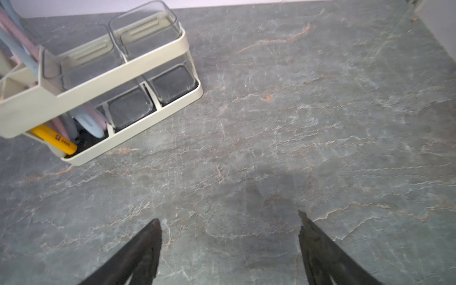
quick check: the cream toothbrush holder seen at (123,71) left or right of the tool tip
1. right 2. left

2. left

how far forward along the approach axis is the cream toothbrush holder seen at (123,71) relative to the finger tips
1. 13.8 cm 2. 3.9 cm 3. 7.3 cm 4. 25.9 cm

1. 13.8 cm

Based on the wrist camera, what up or down move of the end effector aligns it with the cream toothbrush holder seen at (123,71)?
1. 7.0 cm down 2. 7.0 cm up

2. 7.0 cm up

